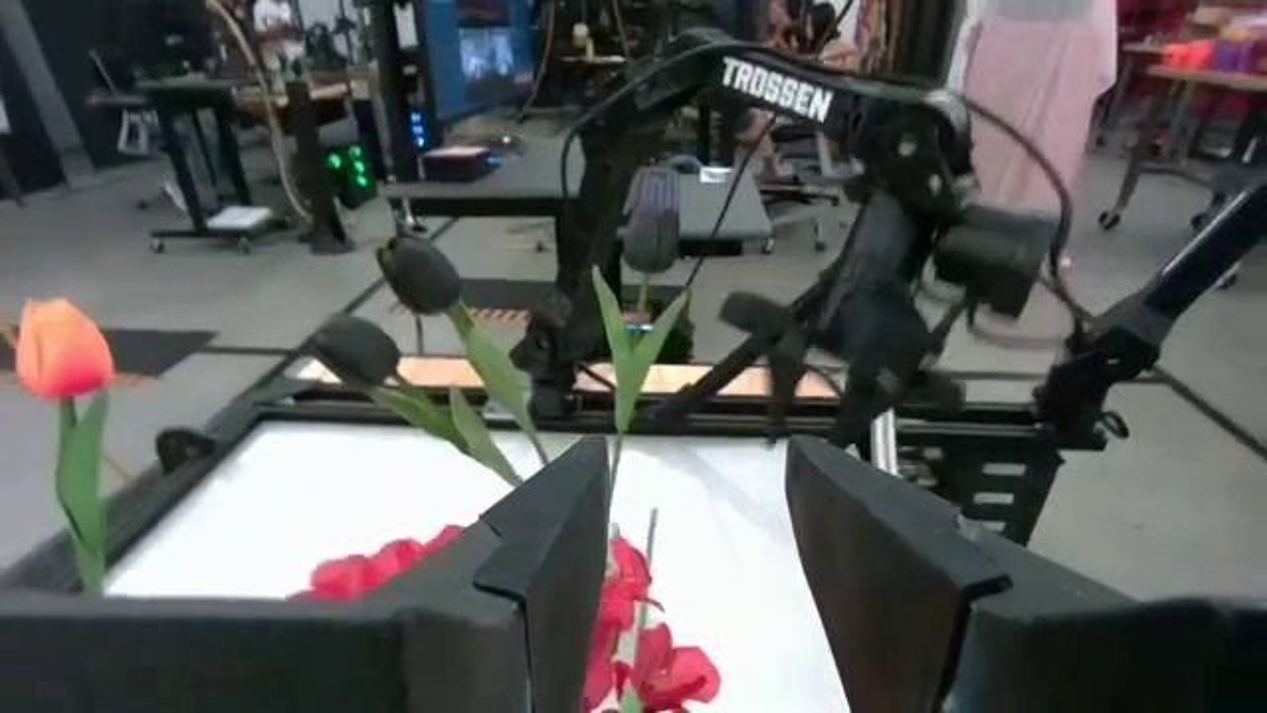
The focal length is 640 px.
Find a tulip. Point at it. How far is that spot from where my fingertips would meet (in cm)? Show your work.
Where the fingertips would meet: at (698, 475), depth ≈ 11.0 cm
Tulip: at (64, 349), depth ≈ 28.7 cm
Ahead = object depth - fingertip depth = 28.7 - 11.0 = 17.7 cm
Right of the fingertips ≈ -27.0 cm
Down from the fingertips ≈ -2.5 cm
Total distance = √(ahead² + right² + down²) = √(17.7² + (-27.0)² + (-2.5)²) = 32.4 cm
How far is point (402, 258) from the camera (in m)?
0.319
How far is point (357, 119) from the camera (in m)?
4.678
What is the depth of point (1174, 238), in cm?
384.2
